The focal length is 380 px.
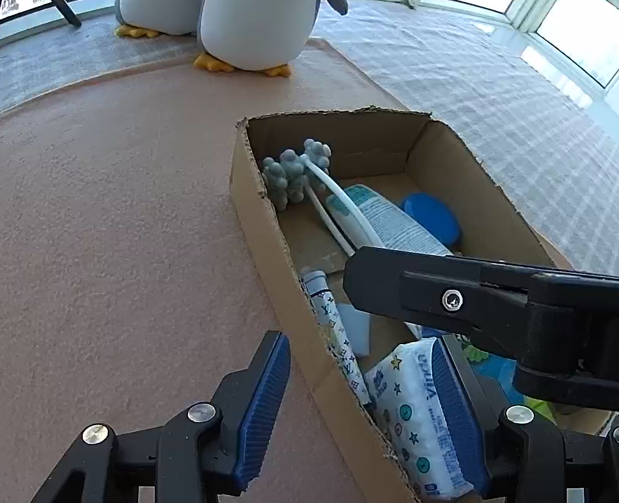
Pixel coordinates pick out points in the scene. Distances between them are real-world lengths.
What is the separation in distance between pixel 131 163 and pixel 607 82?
1.502 meters

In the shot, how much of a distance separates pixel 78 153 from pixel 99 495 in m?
0.269

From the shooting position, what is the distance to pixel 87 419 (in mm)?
157

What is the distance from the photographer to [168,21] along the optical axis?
0.353 meters

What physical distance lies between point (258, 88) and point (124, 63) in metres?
0.155

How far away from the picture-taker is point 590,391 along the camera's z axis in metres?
0.041

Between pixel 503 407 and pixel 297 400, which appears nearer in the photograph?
pixel 503 407

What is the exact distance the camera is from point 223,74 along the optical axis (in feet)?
1.144

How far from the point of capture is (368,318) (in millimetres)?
215

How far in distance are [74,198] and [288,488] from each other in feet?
0.745

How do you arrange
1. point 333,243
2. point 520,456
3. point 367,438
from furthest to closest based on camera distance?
point 333,243 > point 367,438 > point 520,456

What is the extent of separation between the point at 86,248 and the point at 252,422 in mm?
188

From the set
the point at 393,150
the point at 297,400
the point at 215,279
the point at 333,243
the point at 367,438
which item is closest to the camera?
the point at 367,438

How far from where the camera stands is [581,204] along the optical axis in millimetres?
411

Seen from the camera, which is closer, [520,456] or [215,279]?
[520,456]

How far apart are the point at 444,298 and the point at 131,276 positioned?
0.189m

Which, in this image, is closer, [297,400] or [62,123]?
[297,400]

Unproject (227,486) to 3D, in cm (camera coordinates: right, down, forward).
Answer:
(-1.9, 4.8, 6.6)

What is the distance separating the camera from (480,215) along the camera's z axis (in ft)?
0.858

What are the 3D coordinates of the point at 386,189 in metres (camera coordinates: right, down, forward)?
(0.063, -0.051, 0.299)

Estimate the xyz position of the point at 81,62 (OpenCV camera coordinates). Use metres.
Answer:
(-0.258, -0.200, 0.316)

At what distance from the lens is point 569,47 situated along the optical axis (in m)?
1.003

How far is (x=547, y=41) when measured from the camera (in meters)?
1.051
